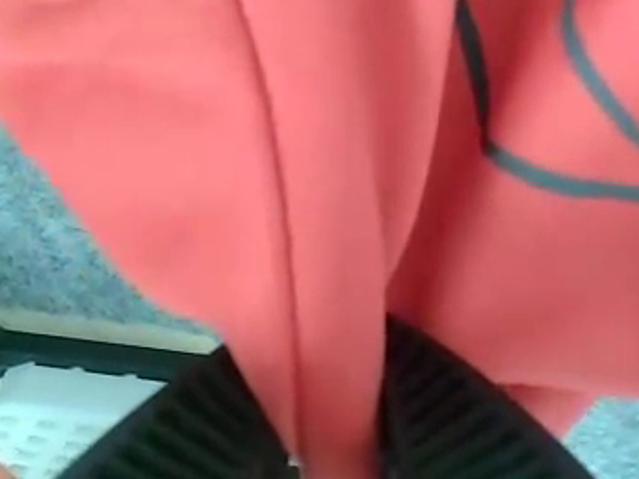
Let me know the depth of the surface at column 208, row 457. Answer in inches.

3.9in.

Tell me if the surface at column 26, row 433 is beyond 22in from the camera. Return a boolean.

false

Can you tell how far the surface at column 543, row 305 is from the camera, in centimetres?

17.1cm.

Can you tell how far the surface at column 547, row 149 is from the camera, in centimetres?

Maybe 15.5cm.

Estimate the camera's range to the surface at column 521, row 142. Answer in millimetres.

The surface at column 521, row 142 sits about 155mm away.

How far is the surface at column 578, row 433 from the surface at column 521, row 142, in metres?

Roughly 0.106m in a straight line.

